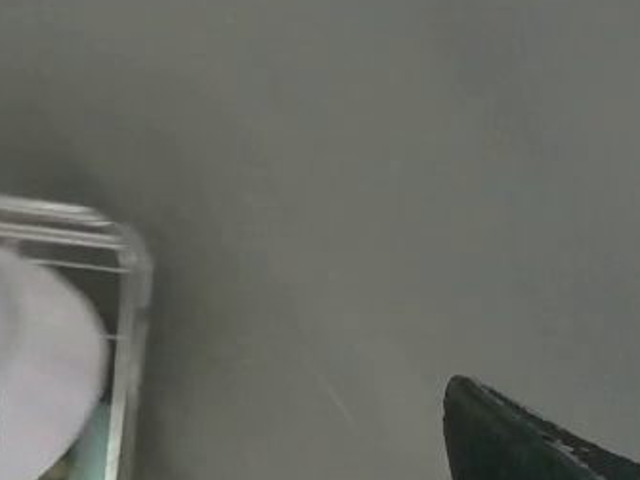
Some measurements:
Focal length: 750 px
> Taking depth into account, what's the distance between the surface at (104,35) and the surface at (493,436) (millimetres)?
283 mm
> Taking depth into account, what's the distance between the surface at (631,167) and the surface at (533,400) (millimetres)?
109 mm
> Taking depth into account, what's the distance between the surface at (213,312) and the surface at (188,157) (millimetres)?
72 mm
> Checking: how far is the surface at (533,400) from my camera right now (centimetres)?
34.0 cm
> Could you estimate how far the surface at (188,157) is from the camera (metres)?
0.342 m
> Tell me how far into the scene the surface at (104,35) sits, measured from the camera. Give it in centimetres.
34.2 cm
